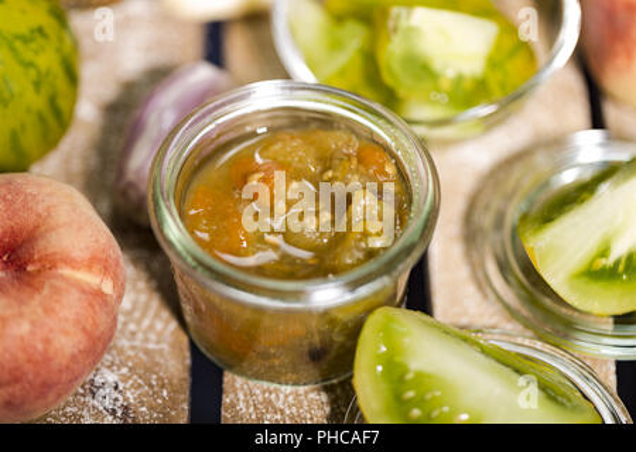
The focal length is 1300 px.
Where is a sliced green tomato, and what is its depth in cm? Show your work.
Position in the image: (452, 379)
Edge pixels: (356, 356), (597, 413)
Size in the image = √((597 − 356)² + (413 − 356)²) = 248 px
Real size ≈ 6.2 cm
Depth = focal length × real size / size in the image = 1300 × 6.2 / 248 = 32.5 cm
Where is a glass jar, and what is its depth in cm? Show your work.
Position in the image: (270, 304)
Edge pixels: (276, 380), (293, 84)
Size in the image = √((293 − 276)² + (380 − 84)²) = 296 px
Real size ≈ 7.9 cm
Depth = focal length × real size / size in the image = 1300 × 7.9 / 296 = 34.7 cm
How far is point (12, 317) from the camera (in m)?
0.322
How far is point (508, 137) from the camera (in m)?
0.420
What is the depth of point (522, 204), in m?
0.398
